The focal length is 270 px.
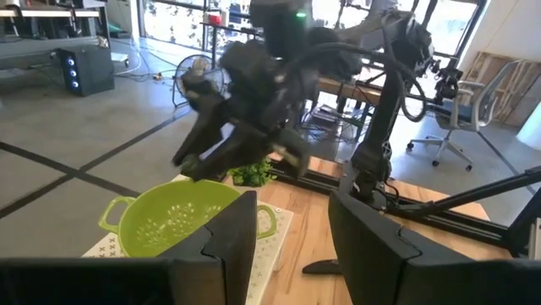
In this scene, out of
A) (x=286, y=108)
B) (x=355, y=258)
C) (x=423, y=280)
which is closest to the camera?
(x=423, y=280)

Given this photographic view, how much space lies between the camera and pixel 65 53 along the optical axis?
2737mm

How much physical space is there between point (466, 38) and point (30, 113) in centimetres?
533.1

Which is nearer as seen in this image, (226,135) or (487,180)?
(226,135)

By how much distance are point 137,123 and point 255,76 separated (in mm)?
2712

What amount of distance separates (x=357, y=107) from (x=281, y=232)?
294.9 cm

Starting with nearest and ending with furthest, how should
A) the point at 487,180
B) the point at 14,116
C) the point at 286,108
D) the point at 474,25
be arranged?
the point at 286,108 < the point at 14,116 < the point at 487,180 < the point at 474,25

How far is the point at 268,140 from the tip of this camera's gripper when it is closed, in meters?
0.177

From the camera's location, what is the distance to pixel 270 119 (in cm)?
28.7

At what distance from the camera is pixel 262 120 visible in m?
0.286

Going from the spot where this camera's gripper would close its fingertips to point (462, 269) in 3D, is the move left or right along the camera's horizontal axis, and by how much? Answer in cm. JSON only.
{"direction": "right", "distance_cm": 2.0}

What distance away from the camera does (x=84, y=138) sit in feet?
7.395

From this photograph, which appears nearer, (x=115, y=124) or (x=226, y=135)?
(x=226, y=135)

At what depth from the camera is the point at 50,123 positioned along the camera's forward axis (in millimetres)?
2373

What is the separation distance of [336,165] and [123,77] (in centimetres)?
367.2

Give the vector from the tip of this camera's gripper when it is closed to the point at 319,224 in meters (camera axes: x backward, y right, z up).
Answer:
(-0.527, 0.101, -0.141)

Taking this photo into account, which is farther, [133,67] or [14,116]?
[133,67]

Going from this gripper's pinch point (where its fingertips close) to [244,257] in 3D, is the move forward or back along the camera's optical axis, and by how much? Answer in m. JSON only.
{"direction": "back", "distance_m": 0.032}

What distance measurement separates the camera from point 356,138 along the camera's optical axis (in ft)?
9.749

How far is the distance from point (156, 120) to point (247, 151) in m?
2.711

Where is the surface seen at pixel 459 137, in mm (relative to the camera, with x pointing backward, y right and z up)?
(-3602, 2487, 230)

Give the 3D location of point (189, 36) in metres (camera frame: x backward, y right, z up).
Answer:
(-4.737, -1.434, 2.051)

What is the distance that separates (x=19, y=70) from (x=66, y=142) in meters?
1.432

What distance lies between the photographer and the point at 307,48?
30.6 centimetres

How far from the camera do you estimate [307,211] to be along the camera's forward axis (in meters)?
0.668

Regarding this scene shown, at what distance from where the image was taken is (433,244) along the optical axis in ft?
0.213

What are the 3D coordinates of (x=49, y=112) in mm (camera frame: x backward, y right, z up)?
(-2529, -2081, 399)
